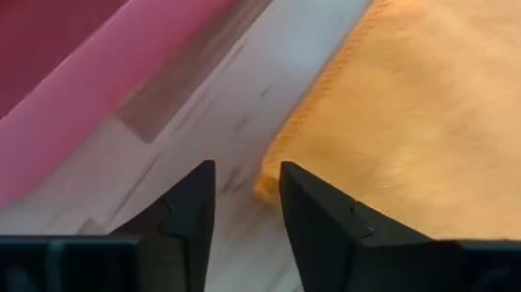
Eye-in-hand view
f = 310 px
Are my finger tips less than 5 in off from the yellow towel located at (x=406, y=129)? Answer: yep
